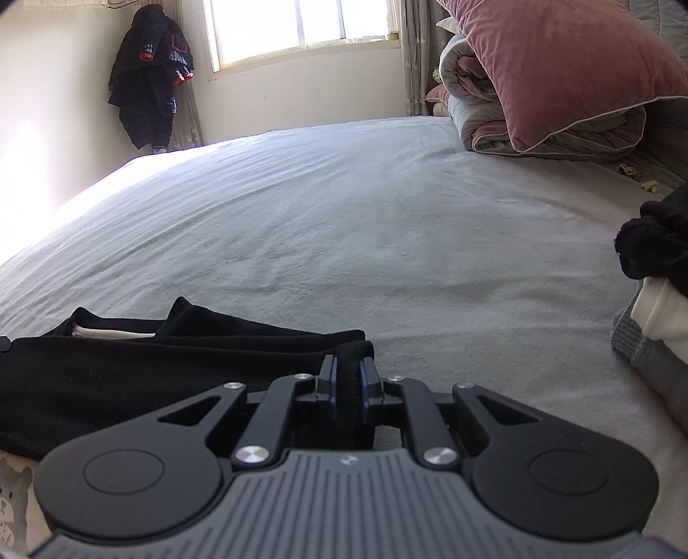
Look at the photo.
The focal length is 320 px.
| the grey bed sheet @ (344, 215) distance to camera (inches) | 14.6 |
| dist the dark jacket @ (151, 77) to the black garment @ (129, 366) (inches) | 92.4 |
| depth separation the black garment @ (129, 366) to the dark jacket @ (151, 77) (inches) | 53.6 |
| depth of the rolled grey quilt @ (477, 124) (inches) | 23.4 |
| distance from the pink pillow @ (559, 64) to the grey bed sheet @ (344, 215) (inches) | 16.9 |
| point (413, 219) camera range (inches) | 13.4 |
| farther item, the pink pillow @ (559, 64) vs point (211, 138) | point (211, 138) |
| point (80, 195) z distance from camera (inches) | 37.9 |
